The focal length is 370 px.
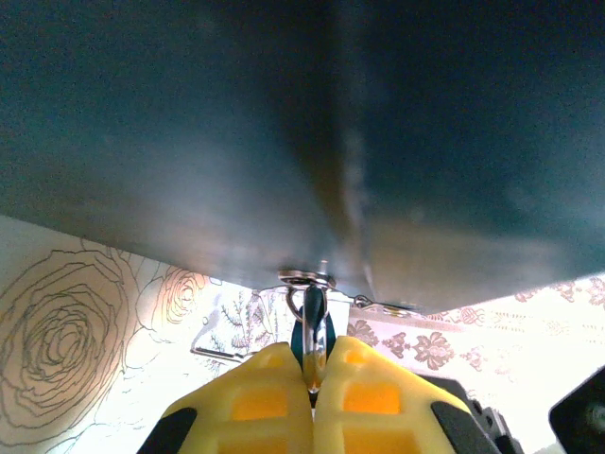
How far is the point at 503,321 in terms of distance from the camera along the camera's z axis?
64.0 centimetres

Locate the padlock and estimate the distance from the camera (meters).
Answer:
[311,332], 0.085 meters

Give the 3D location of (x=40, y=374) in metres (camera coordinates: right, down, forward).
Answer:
(-0.050, 0.028, 0.069)

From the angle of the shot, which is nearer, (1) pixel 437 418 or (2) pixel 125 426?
(1) pixel 437 418

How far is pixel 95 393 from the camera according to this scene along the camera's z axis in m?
0.083

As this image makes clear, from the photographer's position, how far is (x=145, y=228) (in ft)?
0.234

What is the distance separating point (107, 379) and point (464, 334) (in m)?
0.672

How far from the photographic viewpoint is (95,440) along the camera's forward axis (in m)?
0.084

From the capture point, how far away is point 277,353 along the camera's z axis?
3.29 inches

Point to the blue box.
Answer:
(284,123)

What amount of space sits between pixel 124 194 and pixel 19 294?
0.028 m

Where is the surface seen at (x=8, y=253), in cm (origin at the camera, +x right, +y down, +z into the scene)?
(-4.9, 0.4, 6.1)

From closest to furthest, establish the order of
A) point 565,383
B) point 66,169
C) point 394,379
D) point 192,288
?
point 66,169 < point 394,379 < point 192,288 < point 565,383

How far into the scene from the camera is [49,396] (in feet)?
0.234

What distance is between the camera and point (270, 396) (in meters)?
0.071

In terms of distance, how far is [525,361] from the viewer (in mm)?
627

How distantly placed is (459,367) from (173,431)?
69.4 cm

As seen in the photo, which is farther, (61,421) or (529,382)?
(529,382)
